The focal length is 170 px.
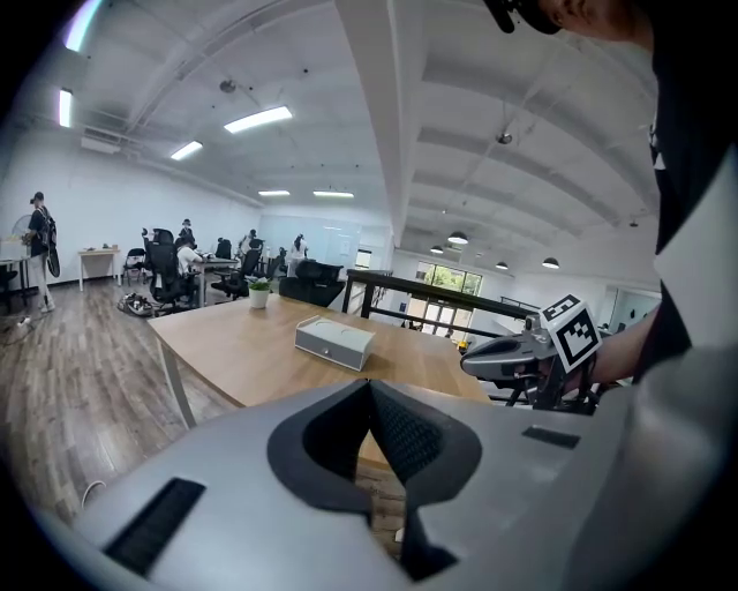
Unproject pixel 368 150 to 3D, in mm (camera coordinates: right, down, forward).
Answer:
(7, -3368, 3353)

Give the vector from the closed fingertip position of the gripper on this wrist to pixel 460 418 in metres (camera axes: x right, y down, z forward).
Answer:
(0.030, -0.003, -0.052)

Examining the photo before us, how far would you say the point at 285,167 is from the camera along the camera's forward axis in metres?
4.181

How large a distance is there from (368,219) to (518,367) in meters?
5.754

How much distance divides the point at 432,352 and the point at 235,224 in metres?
6.858

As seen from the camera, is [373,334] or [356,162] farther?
[356,162]

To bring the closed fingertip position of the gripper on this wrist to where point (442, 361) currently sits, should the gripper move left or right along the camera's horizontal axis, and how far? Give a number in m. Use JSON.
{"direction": "right", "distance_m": 0.302}

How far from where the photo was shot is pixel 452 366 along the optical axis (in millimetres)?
642

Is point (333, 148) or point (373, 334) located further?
point (333, 148)

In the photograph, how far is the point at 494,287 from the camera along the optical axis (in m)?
5.981

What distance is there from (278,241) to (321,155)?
322.2 cm

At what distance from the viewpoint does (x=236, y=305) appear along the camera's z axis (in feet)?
2.598

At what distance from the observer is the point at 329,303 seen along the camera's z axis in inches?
55.65

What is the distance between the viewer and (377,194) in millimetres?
4945

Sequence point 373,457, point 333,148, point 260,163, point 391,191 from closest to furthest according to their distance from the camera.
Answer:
point 373,457 → point 391,191 → point 333,148 → point 260,163

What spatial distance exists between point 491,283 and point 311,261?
7.184m

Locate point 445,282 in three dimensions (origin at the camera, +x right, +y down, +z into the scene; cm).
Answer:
(287.1, -50.9, 613.6)

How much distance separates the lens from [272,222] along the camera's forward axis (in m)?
5.566

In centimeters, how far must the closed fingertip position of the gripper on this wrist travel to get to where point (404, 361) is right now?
56.4

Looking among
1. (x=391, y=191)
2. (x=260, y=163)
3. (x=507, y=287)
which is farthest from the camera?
(x=507, y=287)

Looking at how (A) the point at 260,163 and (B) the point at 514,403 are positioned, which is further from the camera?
(A) the point at 260,163

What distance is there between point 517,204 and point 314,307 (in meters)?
5.598

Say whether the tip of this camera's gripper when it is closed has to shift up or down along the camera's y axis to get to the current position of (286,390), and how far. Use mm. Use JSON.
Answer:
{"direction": "down", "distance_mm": 175}

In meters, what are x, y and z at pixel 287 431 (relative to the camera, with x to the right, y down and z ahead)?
(-0.030, 0.050, 0.052)

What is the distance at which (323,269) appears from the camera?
116.4 centimetres

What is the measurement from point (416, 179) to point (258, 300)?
4.747m

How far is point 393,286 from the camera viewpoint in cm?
115.1
